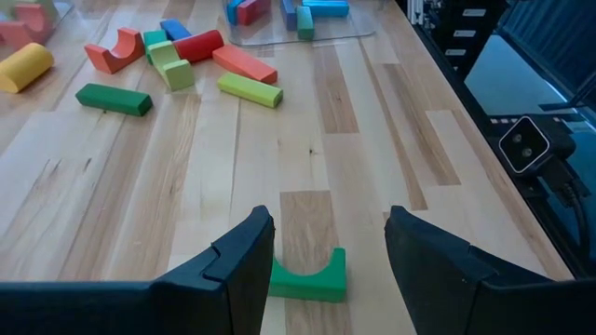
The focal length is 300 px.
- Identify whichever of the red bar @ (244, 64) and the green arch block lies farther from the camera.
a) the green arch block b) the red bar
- b
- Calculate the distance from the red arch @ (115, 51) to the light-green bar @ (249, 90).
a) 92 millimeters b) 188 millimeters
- b
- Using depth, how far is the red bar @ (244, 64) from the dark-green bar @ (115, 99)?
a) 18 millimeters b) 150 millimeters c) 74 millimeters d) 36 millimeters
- b
